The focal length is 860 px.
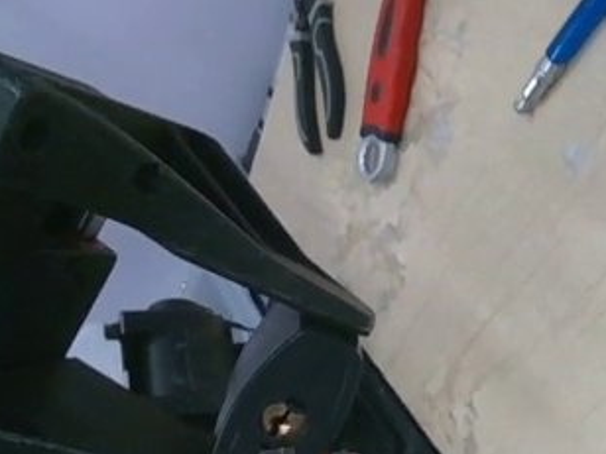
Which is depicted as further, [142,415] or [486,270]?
[486,270]

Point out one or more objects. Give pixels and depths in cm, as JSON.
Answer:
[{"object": "brass keyway", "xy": [280, 417], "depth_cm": 22.9}]

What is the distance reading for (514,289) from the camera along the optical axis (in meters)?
0.433

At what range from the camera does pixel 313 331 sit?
224mm

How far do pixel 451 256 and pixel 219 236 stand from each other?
0.289 metres

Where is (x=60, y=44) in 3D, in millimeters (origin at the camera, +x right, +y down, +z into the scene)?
(-192, -143, 704)

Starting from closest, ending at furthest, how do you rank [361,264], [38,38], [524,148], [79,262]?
[79,262], [524,148], [361,264], [38,38]

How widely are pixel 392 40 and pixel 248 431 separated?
1.158 ft

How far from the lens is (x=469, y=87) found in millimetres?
485

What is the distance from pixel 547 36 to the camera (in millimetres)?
432

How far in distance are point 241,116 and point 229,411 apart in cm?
58.1

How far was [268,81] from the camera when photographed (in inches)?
30.88

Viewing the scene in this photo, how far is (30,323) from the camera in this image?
0.239 m

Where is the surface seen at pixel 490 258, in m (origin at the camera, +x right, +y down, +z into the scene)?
(0.100, 0.017, 0.452)

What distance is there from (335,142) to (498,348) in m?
0.227

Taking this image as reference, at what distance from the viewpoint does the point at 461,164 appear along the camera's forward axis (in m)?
0.482

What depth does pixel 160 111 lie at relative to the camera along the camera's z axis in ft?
2.495

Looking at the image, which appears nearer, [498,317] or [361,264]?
[498,317]
